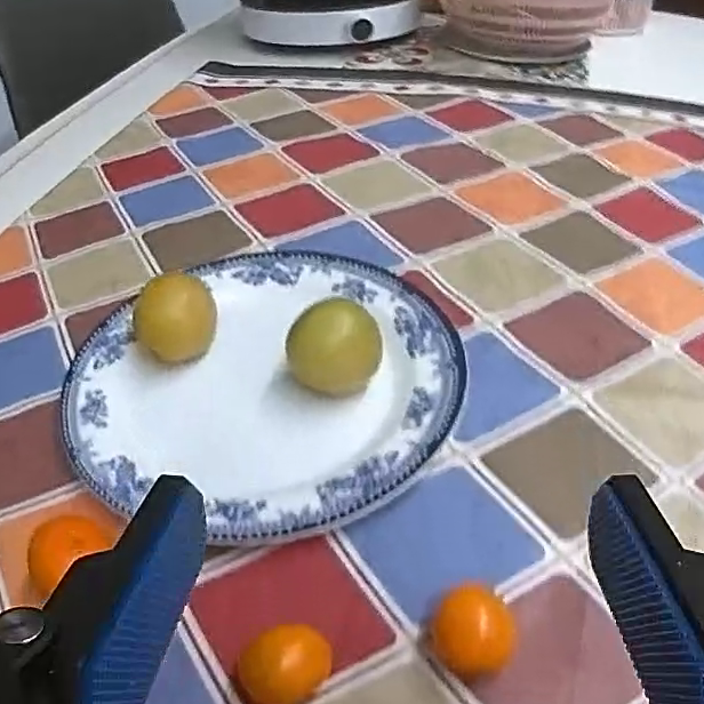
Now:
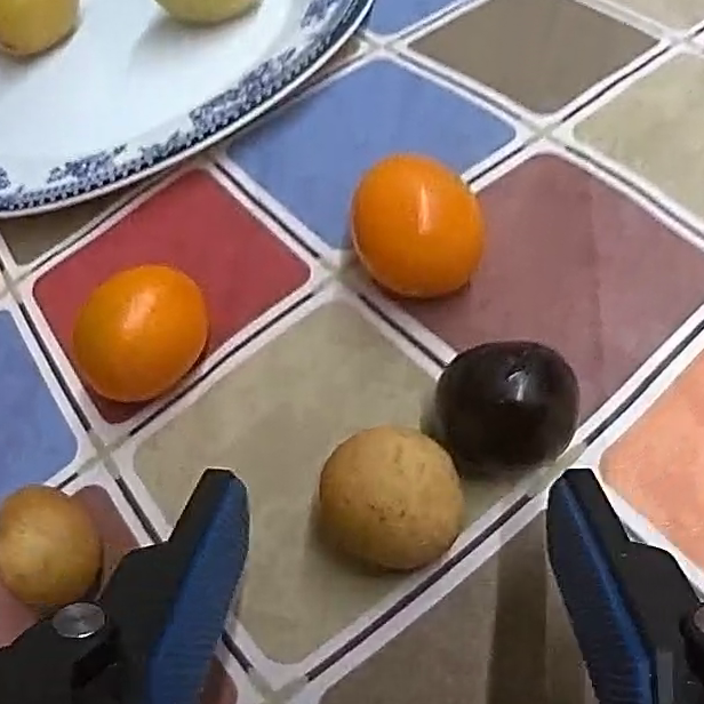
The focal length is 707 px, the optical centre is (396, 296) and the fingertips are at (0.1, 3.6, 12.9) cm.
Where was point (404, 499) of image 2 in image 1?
out of view
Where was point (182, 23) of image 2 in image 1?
[304, 385]
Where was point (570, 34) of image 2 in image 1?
[598, 466]
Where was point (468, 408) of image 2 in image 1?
out of view
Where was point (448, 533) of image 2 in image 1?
out of view
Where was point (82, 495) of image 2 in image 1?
out of view
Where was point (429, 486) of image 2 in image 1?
out of view
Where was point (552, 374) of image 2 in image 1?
out of view
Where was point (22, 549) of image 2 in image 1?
out of view
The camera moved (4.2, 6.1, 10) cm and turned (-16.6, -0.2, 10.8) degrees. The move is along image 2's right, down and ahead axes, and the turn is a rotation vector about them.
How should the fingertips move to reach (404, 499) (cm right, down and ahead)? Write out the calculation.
Match in image 1: out of view, so can't triangulate
Estimated depth ≈ 12.4 cm
Right of the camera = (x − centre x) × depth / focal length = (404 − 396) × 12.4 / 707 = 0.1 cm
Down from the camera = (y − centre y) × depth / focal length = (499 − 296) × 12.4 / 707 = 3.6 cm
From the fingertips = (right, down, depth) − fingertips = (0.1, 3.6, 12.4) − (0.1, 3.6, 12.9) = (0.0, 0.0, -0.5) cm
Is that point where the fingertips would close? yes
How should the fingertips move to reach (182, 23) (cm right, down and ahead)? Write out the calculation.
Match in image 1: (304, 385)
Lens distortion: too large to triangulate
Estimated depth ≈ 27.4 cm
Right of the camera ≈ -9.1 cm
Down from the camera ≈ -11.6 cm
From the fingertips = (right, down, depth) − fingertips = (-9.1, -11.6, 27.4) − (0.1, 3.6, 12.9) = (-9.2, -15.2, 14.5) cm
Is that point where the fingertips would close? no
